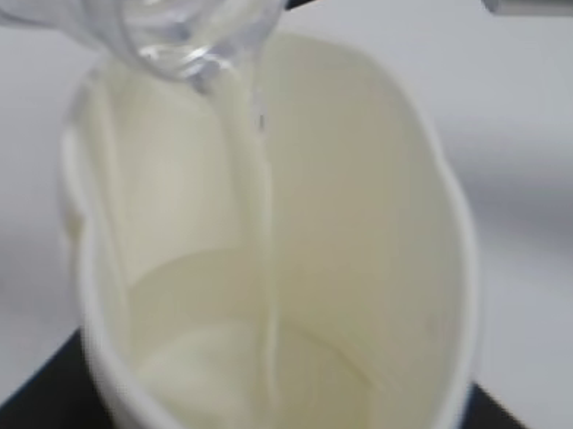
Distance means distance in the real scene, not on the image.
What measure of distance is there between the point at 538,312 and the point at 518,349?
0.026 meters

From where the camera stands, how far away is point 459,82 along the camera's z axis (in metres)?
0.500

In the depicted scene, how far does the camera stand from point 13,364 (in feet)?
1.030

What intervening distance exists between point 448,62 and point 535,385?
10.47 inches

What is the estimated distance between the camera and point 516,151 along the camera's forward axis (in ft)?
1.473

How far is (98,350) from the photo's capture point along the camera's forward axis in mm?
102

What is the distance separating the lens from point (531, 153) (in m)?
0.447

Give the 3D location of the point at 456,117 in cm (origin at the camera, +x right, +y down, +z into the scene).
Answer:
(11.0, -6.3, 47.0)

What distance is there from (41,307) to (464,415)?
0.922 feet

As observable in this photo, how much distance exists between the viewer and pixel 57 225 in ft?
1.232

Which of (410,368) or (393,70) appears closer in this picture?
(410,368)

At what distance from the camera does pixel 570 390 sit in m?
0.328

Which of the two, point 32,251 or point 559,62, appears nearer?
point 32,251

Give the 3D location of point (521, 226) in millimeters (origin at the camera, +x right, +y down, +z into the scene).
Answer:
(126, 6, 400)

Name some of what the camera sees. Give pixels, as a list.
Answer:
- cup (361, 273)

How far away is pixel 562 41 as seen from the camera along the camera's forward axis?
551mm

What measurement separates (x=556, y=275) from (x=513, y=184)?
0.069 metres

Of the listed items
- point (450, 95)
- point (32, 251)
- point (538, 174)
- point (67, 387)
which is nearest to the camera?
point (67, 387)
